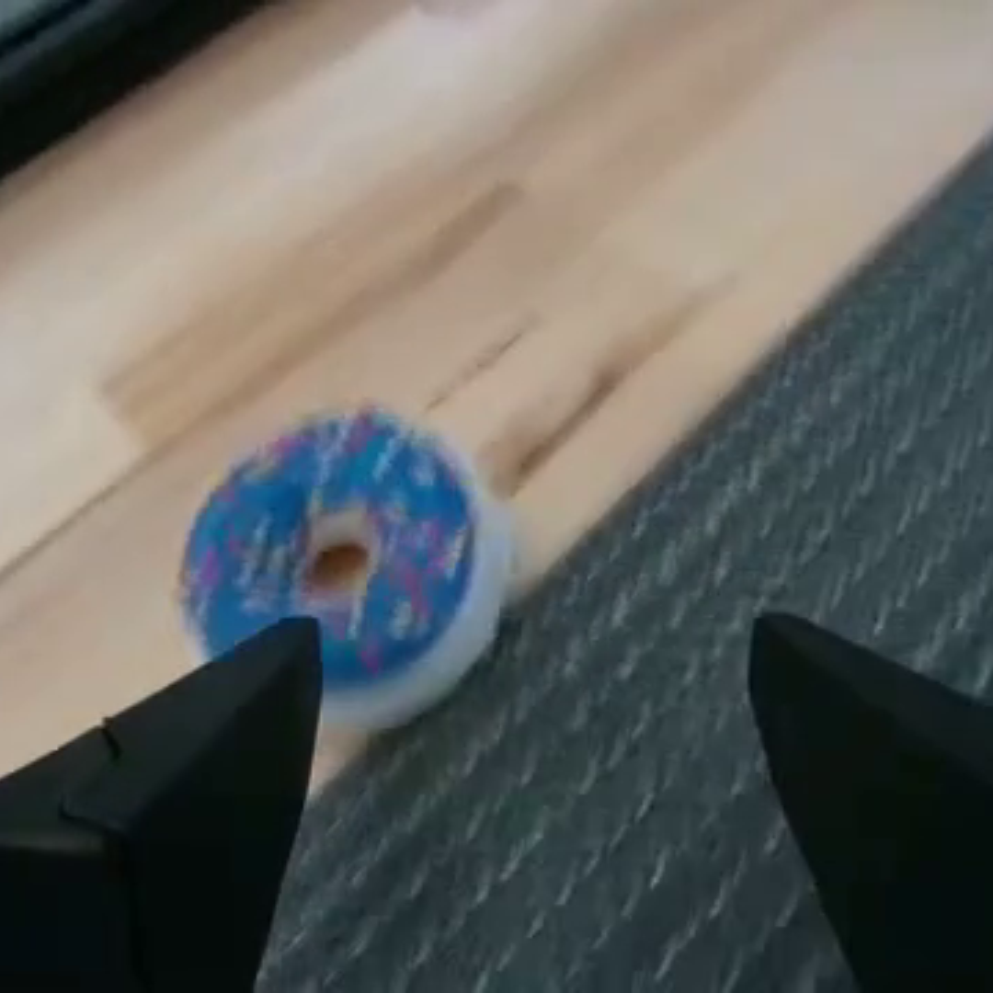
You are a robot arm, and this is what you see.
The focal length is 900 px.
Input: lateral/vertical alignment correction for the cyan sprinkled donut at 359,486
A: right by 0.025 m, up by 0.013 m B: left by 0.025 m, up by 0.013 m
Output: B
Input: How far forward is the cyan sprinkled donut at 359,486, measured from the fingertips along where the gripper points?
A: 0.004 m B: 0.029 m C: 0.007 m D: 0.014 m
Output: B
